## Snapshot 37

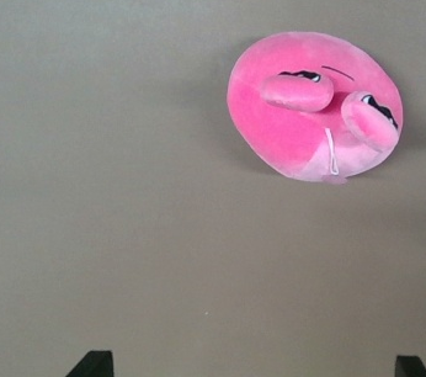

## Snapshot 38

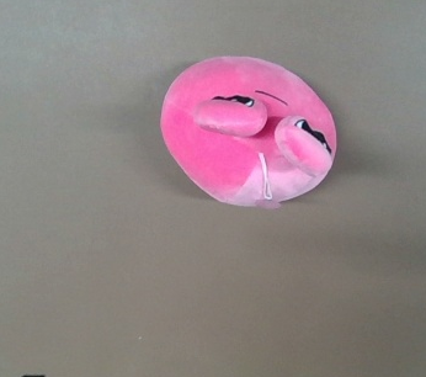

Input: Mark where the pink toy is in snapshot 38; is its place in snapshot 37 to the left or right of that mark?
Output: right
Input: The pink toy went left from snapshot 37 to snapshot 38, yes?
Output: yes
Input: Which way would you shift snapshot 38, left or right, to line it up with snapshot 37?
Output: right
